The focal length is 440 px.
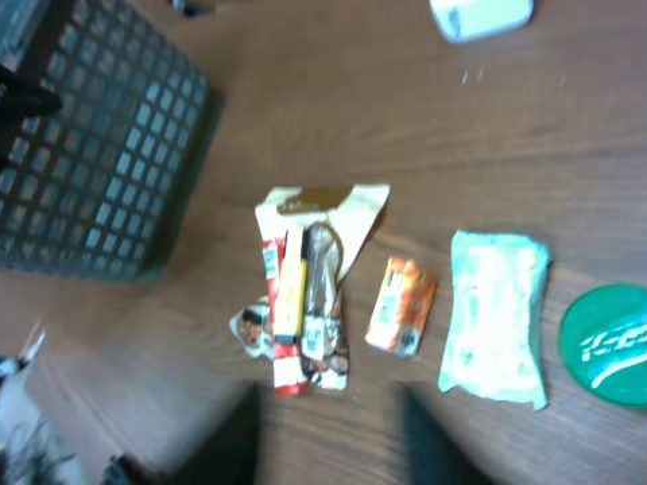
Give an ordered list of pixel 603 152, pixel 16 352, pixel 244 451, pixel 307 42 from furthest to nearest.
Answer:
1. pixel 16 352
2. pixel 307 42
3. pixel 603 152
4. pixel 244 451

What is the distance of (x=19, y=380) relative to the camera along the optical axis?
878 mm

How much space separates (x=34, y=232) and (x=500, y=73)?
1.782 ft

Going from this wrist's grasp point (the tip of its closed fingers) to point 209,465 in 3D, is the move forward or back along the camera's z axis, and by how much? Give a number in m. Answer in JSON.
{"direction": "back", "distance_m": 0.032}

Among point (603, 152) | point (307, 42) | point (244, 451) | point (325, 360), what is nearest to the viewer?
point (244, 451)

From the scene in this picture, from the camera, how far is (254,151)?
62.4 cm

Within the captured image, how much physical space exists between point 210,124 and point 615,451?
2.108ft

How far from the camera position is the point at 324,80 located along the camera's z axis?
57.7 cm

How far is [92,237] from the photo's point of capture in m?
0.575

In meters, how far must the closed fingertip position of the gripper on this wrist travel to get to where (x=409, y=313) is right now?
0.276

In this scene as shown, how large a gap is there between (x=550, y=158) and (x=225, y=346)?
40.9cm

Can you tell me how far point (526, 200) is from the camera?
1.194ft

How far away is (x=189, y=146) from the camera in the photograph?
0.668 metres

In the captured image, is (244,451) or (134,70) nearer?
(244,451)

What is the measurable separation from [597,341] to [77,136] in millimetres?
574

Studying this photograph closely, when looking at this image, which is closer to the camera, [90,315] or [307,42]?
[307,42]

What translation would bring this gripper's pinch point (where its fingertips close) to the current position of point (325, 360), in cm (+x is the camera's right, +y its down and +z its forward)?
(0.0, 7.9, 32.6)

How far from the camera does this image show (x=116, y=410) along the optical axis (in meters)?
0.643

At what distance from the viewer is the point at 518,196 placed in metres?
0.370

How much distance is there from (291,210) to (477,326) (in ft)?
0.740

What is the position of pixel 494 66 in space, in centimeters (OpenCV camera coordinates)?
(16.8, -17.3, 42.3)

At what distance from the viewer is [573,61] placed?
0.374 meters

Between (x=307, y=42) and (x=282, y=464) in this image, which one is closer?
(x=282, y=464)

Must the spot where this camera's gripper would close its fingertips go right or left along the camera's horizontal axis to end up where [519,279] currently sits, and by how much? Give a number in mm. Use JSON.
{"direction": "right", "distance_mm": 144}

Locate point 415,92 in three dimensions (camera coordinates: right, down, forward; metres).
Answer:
(0.101, -0.164, 0.474)

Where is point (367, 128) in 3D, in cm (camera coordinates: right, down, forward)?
(5.1, -13.1, 50.2)

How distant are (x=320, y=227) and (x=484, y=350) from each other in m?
0.197
